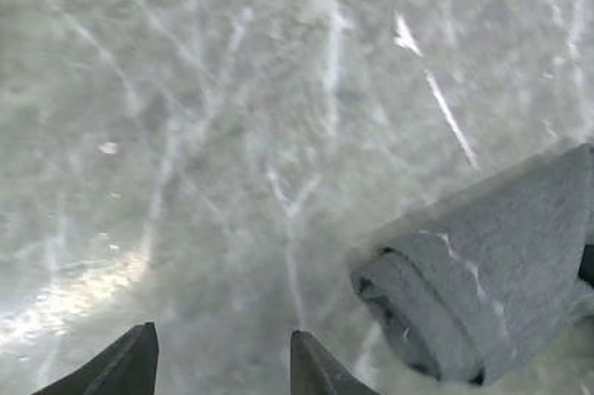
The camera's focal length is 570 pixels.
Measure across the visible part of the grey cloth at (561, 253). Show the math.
Actual size ≈ 8.1 cm
Opposite edges: (522, 176), (593, 315)
Apparent size = sqrt((593 - 522)^2 + (315 - 176)^2) = 156 px
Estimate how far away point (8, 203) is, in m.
0.289
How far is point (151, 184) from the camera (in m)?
0.299
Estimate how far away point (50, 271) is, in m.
0.290
